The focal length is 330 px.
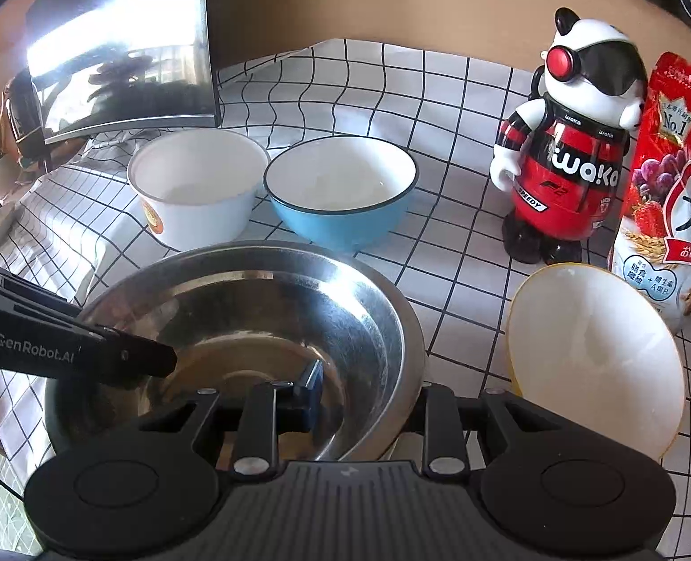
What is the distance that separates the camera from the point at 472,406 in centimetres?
8.2

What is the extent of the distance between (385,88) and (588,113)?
248 mm

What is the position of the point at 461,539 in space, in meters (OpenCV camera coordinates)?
(0.017, 0.039, 0.037)

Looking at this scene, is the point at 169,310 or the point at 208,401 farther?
the point at 169,310

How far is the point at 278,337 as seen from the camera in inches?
6.80

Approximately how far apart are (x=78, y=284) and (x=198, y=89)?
27.5cm

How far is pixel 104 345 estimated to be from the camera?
10.5 centimetres

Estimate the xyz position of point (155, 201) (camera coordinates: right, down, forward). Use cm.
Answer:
(-16.3, -6.9, 24.8)

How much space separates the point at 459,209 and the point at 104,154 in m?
0.66

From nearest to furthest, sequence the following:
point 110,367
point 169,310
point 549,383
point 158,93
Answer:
point 110,367 → point 169,310 → point 549,383 → point 158,93

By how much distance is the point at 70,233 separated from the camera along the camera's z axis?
0.34m

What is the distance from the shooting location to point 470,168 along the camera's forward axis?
1.094 feet

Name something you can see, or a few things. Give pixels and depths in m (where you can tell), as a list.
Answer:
- cream bowl (593, 359): 0.194 m
- cereal bag (664, 176)

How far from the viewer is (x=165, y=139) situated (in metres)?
0.30

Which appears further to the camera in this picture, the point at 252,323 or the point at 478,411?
the point at 252,323

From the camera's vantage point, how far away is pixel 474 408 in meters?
0.08

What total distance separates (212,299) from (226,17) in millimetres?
444

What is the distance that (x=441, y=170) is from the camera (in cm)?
33.9
